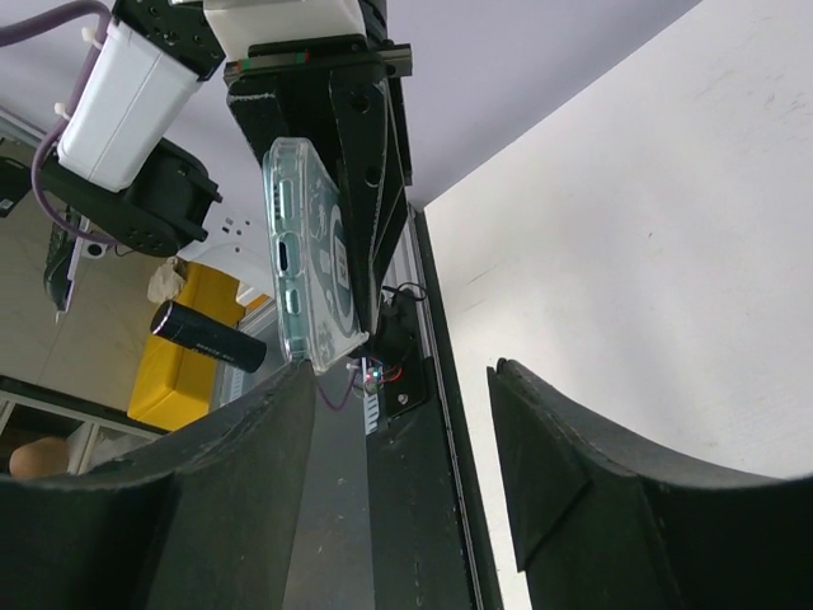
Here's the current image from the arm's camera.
- Please report the left/right offset of the case @ column 320, row 331 from the gripper. Roughly is fine. Use a full sentence.
- The left/right displacement of the case @ column 320, row 331 relative to the tool tip is 3cm to the left.
